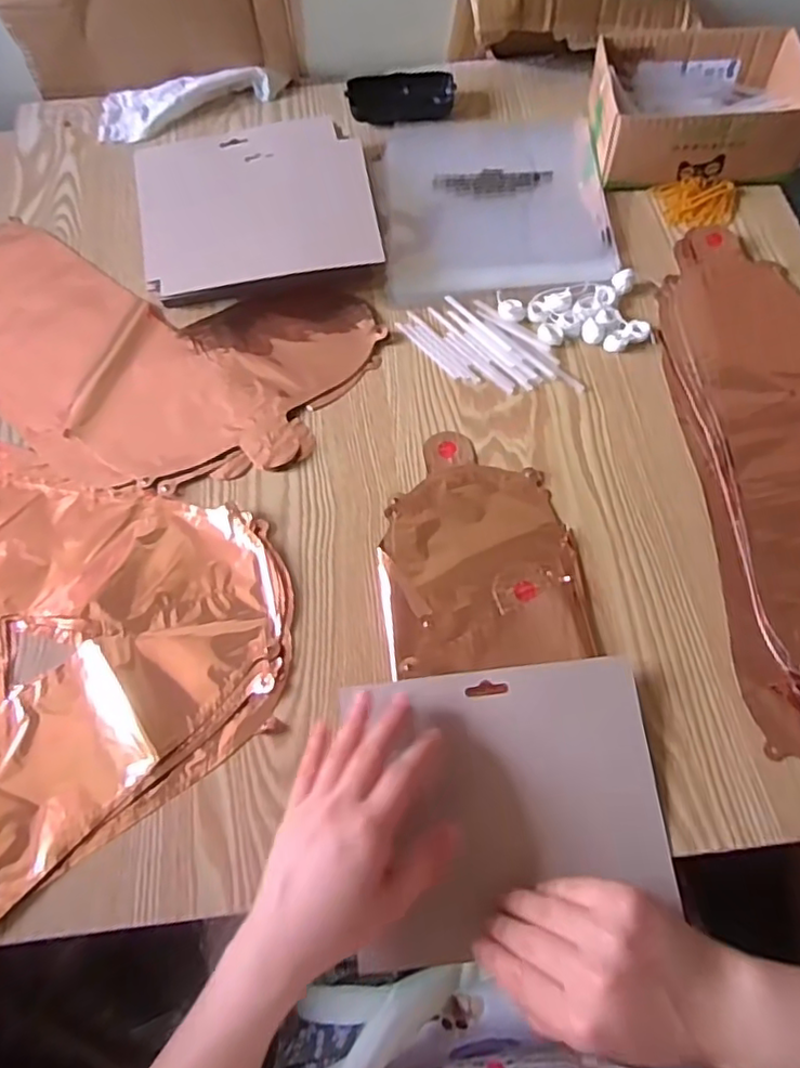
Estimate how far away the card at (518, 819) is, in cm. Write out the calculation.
Edges: (358, 954), (680, 909)
Physical span ≈ 20.4 cm
Apparent span = √((680 - 358)² + (954 - 909)²) = 325 px
Focal length ≈ 650 px
Distance = focal length × physical span / apparent span = 650 × 20.4 / 325 = 40.8 cm
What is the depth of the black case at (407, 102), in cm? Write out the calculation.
Edges: (348, 103), (456, 91)
Physical span ≈ 11.2 cm
Apparent span = √((456 - 348)² + (103 - 91)²) = 109 px
Distance = focal length × physical span / apparent span = 650 × 11.2 / 109 = 66.8 cm
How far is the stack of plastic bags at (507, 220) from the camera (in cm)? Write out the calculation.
Edges: (380, 212), (608, 212)
Physical span ≈ 21.7 cm
Apparent span = 608 - 380 = 228 px
Distance = focal length × physical span / apparent span = 650 × 21.7 / 228 = 61.9 cm
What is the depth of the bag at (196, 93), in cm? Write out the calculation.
Edges: (97, 125), (290, 81)
Physical span ≈ 20.6 cm
Apparent span = √((290 - 97)² + (125 - 81)²) = 198 px
Distance = focal length × physical span / apparent span = 650 × 20.6 / 198 = 67.6 cm
